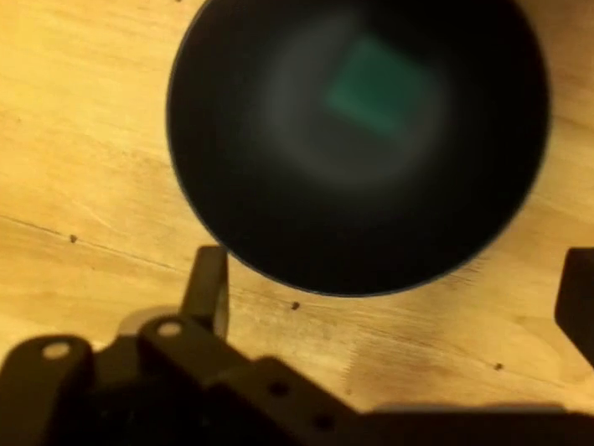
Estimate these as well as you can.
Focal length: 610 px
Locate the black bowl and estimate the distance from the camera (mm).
(350, 246), 341 mm
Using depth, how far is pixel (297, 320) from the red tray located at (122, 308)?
I can't tell, because I don't see any red tray.
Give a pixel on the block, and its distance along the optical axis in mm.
(379, 87), 331 mm
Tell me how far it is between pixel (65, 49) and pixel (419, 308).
Best guess: 259 mm.
